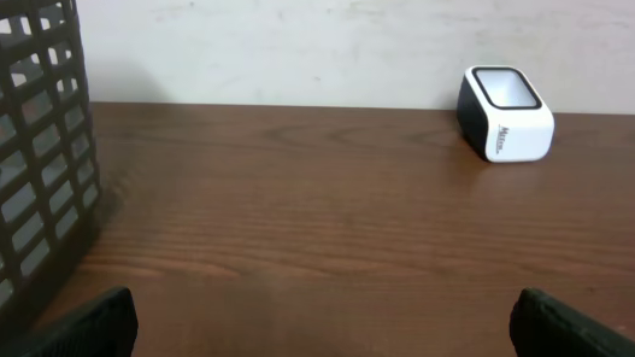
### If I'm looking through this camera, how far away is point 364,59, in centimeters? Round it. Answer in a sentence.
It's 57 cm away.

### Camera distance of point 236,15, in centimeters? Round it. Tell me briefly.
Around 53 cm.

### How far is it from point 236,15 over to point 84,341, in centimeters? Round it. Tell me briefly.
Roughly 53 cm.

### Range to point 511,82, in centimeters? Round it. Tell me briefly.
50 cm from the camera.

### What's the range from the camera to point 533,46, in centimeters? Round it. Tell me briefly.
Somewhere near 57 cm.

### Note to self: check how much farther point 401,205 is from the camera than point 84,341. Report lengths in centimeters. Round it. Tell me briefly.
by 32 cm

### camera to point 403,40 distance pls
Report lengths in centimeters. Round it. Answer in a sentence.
That's 56 cm.

